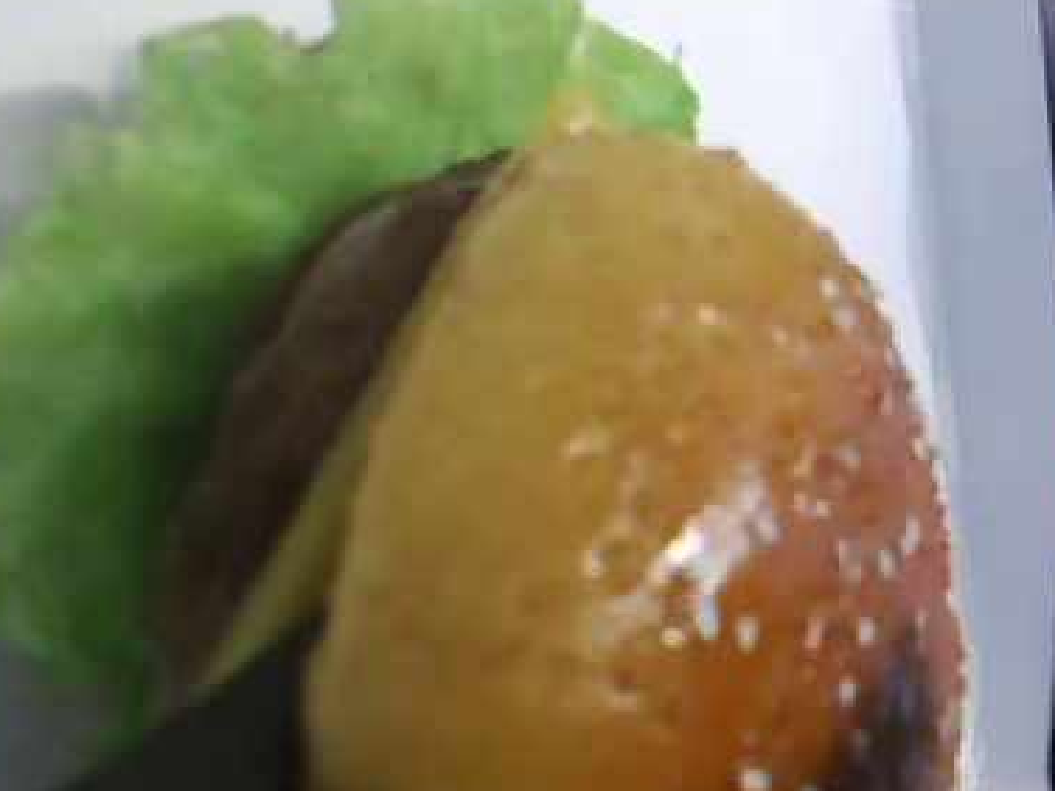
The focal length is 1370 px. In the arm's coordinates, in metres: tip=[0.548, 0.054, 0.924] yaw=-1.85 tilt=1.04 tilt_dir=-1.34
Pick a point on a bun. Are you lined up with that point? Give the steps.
Bun: at (635, 683)
Spot straight below the gripper: (742, 712)
Gap right in the picture ≈ -0.030 m
Gap up in the picture ≈ 0.008 m
Picture right, in the arm's axes = (cos(yaw), sin(yaw)) = (cos(-1.85), sin(-1.85)) = (-0.276, -0.961)
Picture up, in the arm's axes = (-sin(yaw), cos(yaw)) = (0.961, -0.276)
Move = gap right × picture right + gap up × picture up = -0.030 × (-0.276, -0.961) + 0.008 × (0.961, -0.276) = (0.016, 0.027) m
Target = tip + move = (0.548, 0.054) + (0.016, 0.027) = (0.564, 0.081) m
Length of the move = √(0.016² + 0.027²) = 0.031 m
Lined up (within 0.02 m)? 0.031 ≥ 0.02, so no
